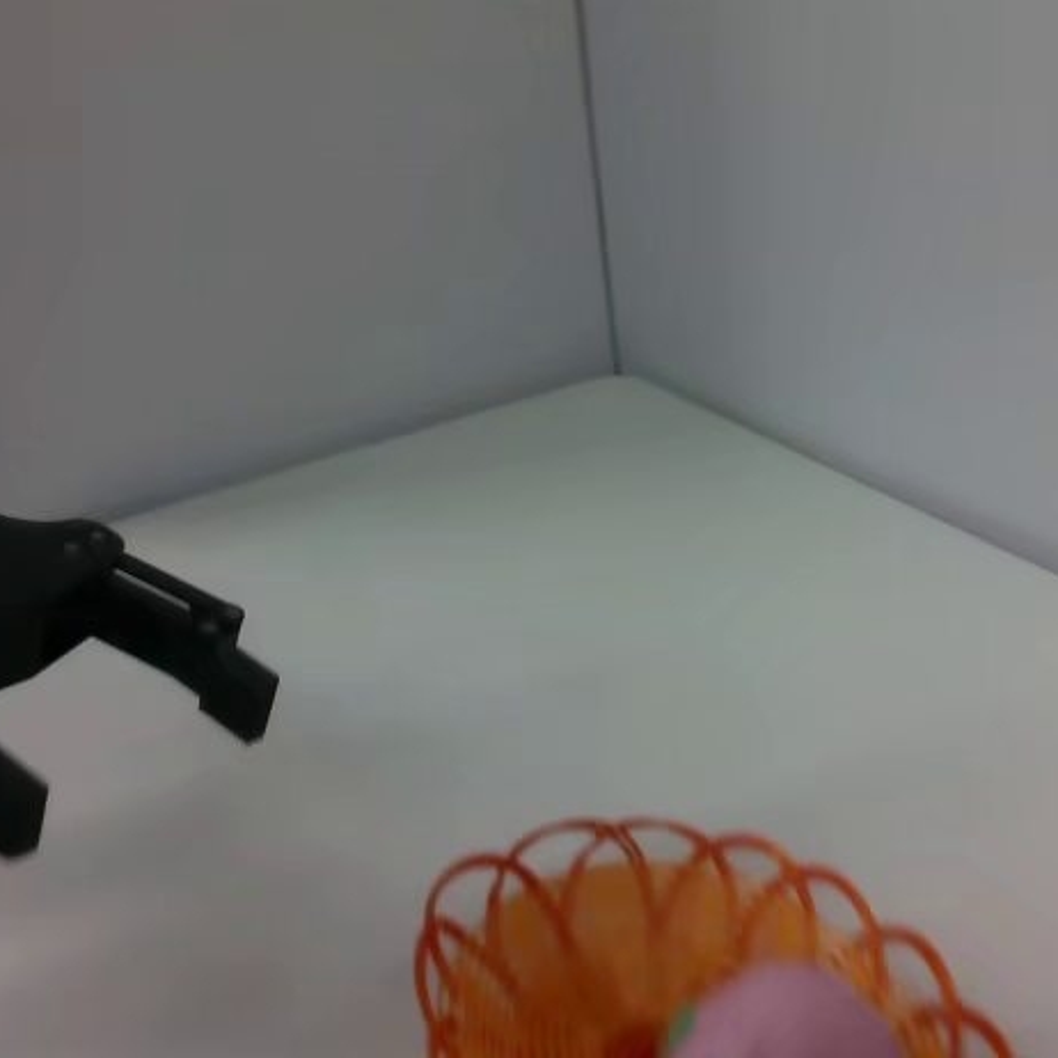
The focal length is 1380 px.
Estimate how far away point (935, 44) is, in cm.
57.1
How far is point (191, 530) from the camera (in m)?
0.758
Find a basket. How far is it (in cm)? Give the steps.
Location: (546, 924)
Edges: (417, 938), (926, 938)
Apparent size = 926 − 417 = 509 px
Actual size ≈ 14.3 cm
Depth = focal length × actual size / apparent size = 1380 × 14.3 / 509 = 38.8 cm
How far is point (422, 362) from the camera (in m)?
0.843
